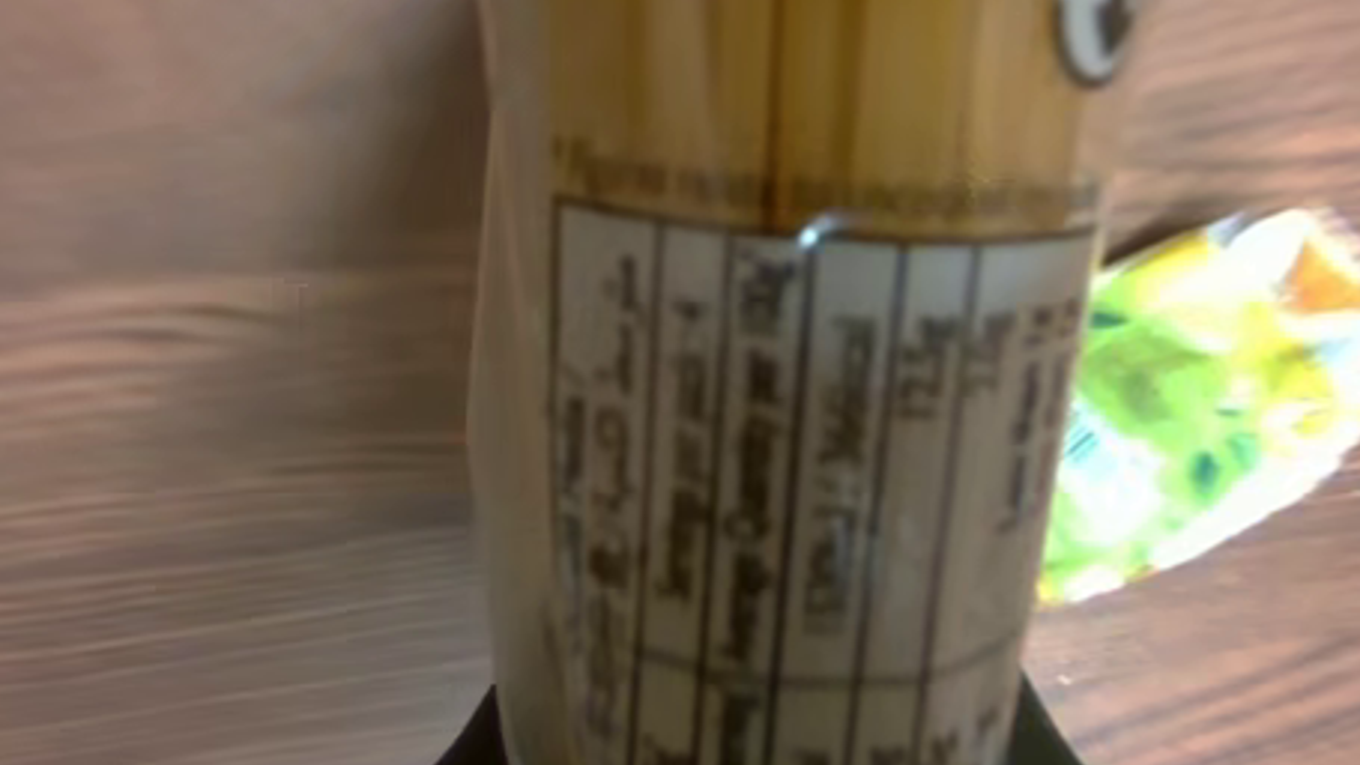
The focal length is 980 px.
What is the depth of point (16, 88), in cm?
24.8
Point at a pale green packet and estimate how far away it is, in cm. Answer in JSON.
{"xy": [1250, 342], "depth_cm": 24.6}
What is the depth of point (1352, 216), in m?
0.291
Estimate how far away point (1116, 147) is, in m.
0.279
